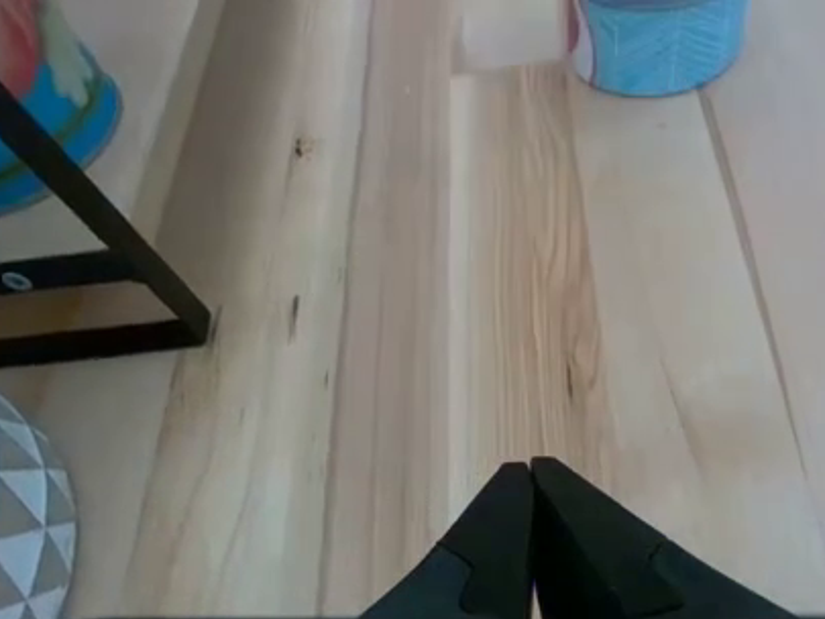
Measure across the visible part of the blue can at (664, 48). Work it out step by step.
Physical size ≈ 5.7 cm
Edges: (571, 48), (738, 48)
Size in pixels = 738 - 571 = 167 px
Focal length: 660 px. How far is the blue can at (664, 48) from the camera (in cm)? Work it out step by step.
Distance = focal length × physical size / size in pixels = 660 × 5.7 / 167 = 22.5 cm
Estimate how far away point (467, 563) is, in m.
0.069
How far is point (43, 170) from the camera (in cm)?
14.8
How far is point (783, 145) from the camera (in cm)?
21.2
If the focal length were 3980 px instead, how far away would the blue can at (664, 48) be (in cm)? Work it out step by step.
Distance = focal length × physical size / size in pixels = 3980 × 5.7 / 167 = 135.8 cm
